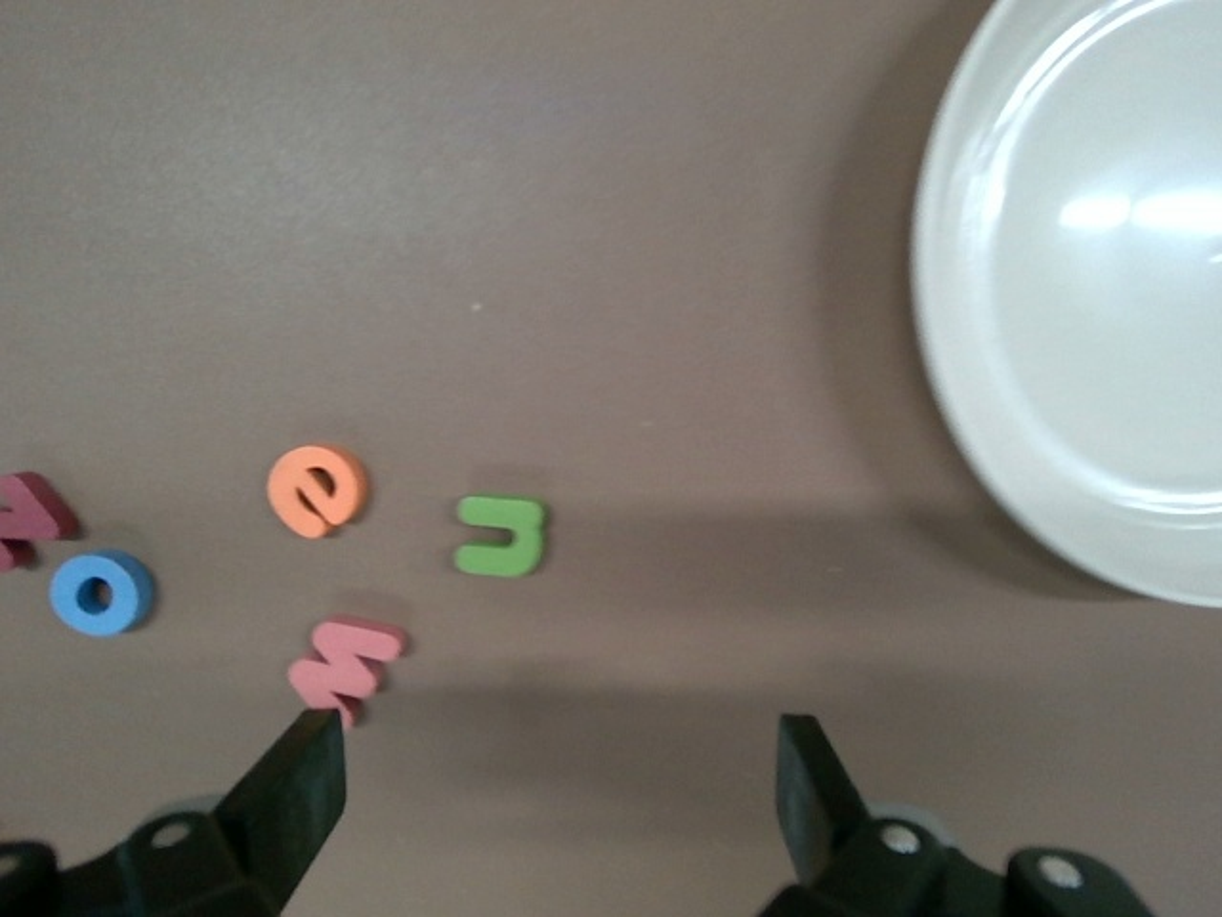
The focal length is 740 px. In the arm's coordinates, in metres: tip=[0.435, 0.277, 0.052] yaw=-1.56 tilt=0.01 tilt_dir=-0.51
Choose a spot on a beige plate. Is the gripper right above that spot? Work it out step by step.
Beige plate: pixel (1072, 285)
Spot straight below the gripper: (577, 635)
Offset right in the image ≈ 0.141 m
Offset up in the image ≈ 0.103 m
Image right, in the arm's axes = (cos(yaw), sin(yaw)) = (cos(-1.56), sin(-1.56)) = (0.011, -1.000)
Image up, in the arm's axes = (-sin(yaw), cos(yaw)) = (1.000, 0.011)
Move = offset right × image right + offset up × image up = 0.141 × (0.011, -1.000) + 0.103 × (1.000, 0.011) = (0.105, -0.140) m
Target = tip + move = (0.435, 0.277) + (0.105, -0.140) = (0.540, 0.137) m
Distance to move = √(0.105² + (-0.140)²) = 0.175 m
Lined up (within 0.02 m)? 0.175 ≥ 0.02, so no
